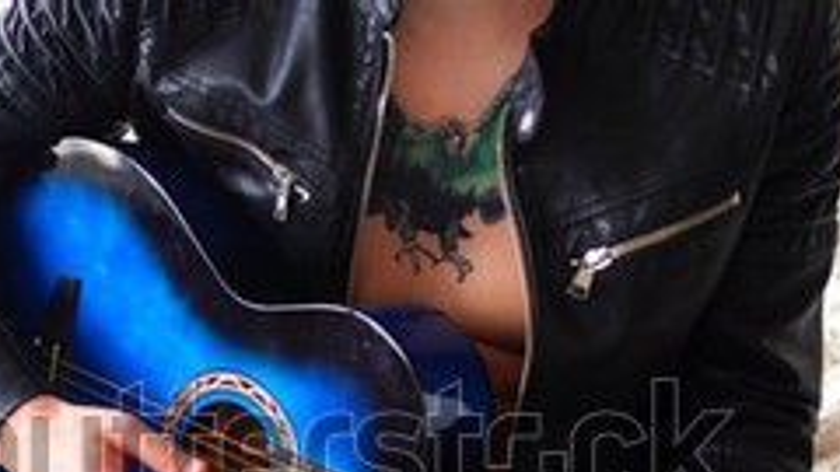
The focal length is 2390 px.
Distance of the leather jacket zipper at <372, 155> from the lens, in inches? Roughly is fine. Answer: 69 inches
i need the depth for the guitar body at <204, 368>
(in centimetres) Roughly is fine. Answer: 177 centimetres
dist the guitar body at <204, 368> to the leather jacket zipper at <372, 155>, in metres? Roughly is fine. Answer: 0.20 metres
